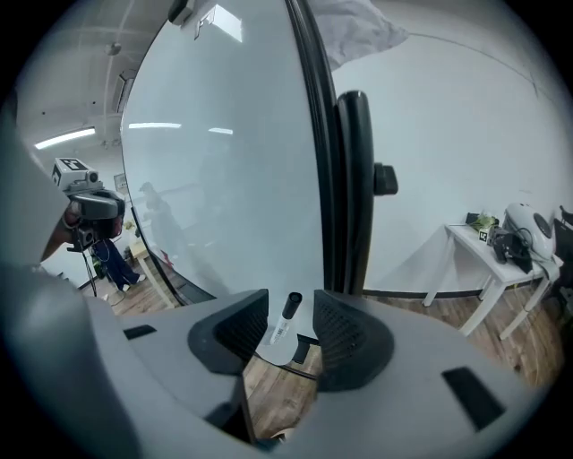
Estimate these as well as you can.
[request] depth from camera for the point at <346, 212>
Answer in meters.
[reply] 0.101 m
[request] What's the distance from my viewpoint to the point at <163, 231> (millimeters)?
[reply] 340 mm
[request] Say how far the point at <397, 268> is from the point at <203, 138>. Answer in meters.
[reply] 1.347 m
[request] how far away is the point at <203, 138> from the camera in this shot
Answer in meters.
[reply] 0.142 m
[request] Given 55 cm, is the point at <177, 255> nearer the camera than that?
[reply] Yes
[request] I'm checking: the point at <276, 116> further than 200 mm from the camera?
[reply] No
